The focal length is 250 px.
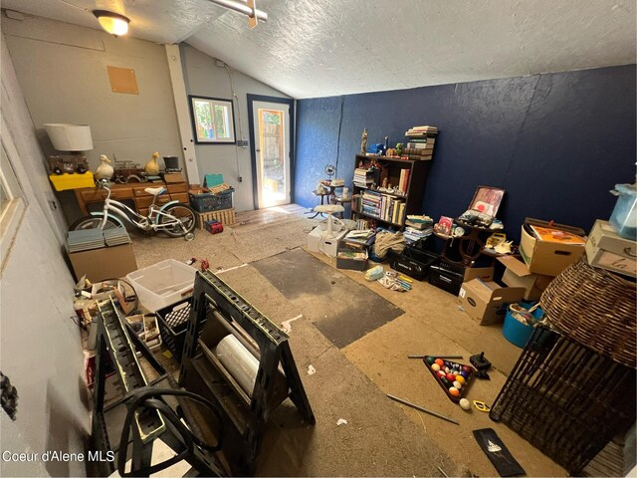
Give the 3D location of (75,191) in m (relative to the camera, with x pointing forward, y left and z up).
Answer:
(2.86, 2.79, 0.54)

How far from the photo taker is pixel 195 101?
366 centimetres

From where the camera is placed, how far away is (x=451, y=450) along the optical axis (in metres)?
1.26

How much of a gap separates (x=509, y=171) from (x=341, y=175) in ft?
7.55

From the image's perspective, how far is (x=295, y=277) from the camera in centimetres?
269

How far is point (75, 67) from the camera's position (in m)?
2.81

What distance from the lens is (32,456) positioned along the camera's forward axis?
691 mm

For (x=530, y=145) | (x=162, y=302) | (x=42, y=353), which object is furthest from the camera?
(x=530, y=145)

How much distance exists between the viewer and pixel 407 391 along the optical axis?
1535 mm

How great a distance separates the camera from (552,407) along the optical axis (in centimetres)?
119

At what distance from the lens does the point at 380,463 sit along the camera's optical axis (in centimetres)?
120

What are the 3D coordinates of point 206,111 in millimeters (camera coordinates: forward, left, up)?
(3799, 1710, 1953)

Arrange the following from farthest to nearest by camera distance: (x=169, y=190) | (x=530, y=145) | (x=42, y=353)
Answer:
(x=169, y=190) → (x=530, y=145) → (x=42, y=353)

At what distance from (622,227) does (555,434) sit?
102 centimetres

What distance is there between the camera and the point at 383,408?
1.44m

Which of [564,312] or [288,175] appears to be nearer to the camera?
[564,312]

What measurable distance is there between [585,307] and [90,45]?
482cm

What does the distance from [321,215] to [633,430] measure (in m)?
3.92

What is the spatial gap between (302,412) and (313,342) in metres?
0.57

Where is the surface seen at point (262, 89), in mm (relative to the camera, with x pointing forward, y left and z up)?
(4188, 946, 2521)

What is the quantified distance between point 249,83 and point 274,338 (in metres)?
4.31

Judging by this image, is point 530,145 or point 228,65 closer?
point 530,145

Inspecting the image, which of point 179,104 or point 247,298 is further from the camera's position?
point 179,104
